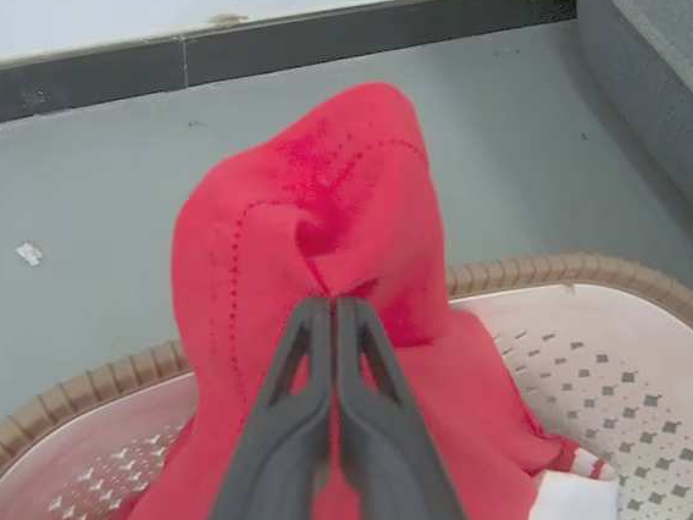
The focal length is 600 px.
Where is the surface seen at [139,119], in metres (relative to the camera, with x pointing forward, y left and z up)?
(0.410, 0.142, 0.096)

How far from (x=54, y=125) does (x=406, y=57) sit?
0.872 feet

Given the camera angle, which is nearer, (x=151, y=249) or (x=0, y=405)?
(x=0, y=405)

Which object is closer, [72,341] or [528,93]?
[72,341]

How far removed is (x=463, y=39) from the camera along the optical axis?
496 mm

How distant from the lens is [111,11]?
36.0cm

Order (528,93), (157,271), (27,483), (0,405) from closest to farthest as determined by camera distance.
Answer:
(27,483), (0,405), (157,271), (528,93)

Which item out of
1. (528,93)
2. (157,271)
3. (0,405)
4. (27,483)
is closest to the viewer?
(27,483)

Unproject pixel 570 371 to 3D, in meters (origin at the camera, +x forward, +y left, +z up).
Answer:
(0.265, -0.098, -0.049)

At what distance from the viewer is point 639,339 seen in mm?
233

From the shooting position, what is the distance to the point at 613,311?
0.750ft

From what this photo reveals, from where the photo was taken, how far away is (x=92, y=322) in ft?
1.113

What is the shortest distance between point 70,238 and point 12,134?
9.2 cm

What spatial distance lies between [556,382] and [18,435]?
21.4cm

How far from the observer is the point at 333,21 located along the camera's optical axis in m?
0.431

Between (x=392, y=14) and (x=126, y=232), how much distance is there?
0.251 m

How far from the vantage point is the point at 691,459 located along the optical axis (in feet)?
0.780

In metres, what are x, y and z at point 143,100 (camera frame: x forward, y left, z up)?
(0.417, 0.142, 0.111)

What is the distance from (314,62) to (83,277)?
0.758 ft

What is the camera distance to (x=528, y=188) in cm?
42.9

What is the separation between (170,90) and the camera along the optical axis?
1.394ft

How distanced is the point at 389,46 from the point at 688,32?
0.218 m

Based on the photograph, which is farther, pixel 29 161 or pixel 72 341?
pixel 29 161
